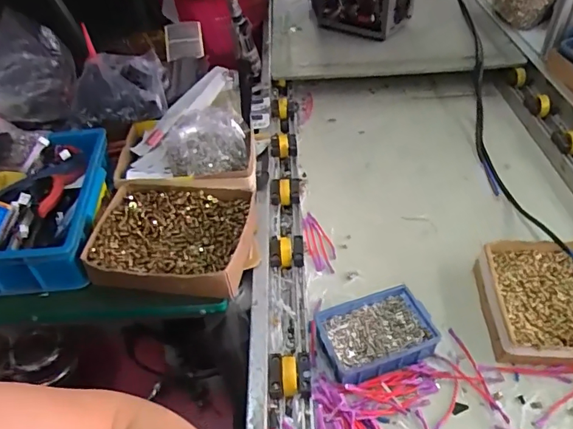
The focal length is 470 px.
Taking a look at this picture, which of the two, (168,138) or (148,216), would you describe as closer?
(148,216)

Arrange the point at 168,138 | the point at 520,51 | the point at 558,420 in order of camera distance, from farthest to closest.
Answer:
the point at 520,51 → the point at 168,138 → the point at 558,420

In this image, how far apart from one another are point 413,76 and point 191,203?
2.214 ft

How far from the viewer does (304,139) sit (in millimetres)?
1066

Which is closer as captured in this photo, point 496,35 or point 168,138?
point 168,138

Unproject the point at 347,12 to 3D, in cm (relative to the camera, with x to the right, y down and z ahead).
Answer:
(16.3, -54.0, 125.7)

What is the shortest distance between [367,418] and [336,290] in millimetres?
206

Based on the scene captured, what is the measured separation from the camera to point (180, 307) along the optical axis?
0.627 metres

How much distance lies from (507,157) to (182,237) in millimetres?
830

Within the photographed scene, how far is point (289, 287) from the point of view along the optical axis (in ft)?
2.326

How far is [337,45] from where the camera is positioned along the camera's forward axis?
1.231 metres

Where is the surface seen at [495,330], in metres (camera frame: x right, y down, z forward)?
(0.286, 0.159, 0.644)

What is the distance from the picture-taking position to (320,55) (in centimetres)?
118.7

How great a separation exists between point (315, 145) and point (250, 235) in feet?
1.292

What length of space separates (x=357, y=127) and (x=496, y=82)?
13.36 inches

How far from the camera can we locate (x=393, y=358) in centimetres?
59.4

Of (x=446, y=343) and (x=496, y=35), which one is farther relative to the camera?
(x=496, y=35)

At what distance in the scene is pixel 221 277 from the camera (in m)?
0.595

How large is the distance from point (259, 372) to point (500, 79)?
0.903 m

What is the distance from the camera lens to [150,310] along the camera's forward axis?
2.081 feet

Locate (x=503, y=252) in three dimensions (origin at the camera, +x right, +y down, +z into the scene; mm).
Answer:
(332, 58, 720)

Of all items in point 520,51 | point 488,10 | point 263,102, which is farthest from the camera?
point 488,10

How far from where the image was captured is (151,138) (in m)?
0.817
